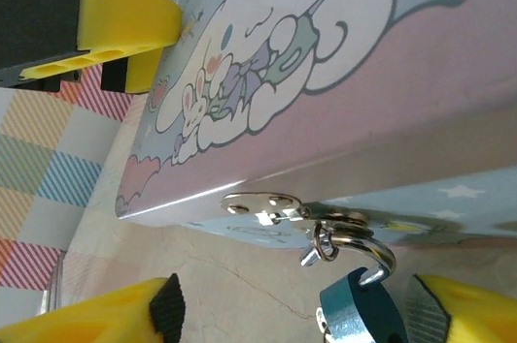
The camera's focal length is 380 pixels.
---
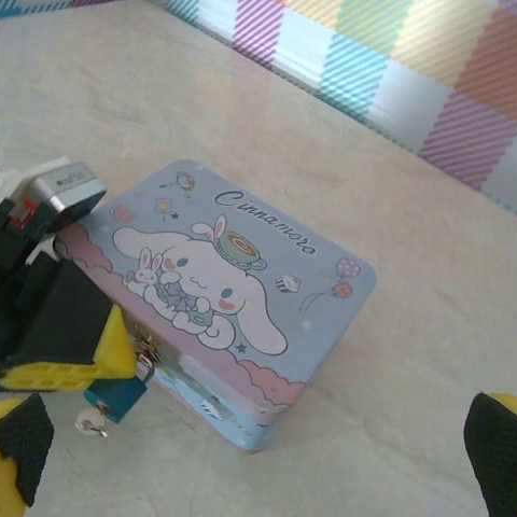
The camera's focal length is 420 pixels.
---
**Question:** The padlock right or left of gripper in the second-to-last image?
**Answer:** right

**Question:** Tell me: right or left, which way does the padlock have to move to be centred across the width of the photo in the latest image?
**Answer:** right

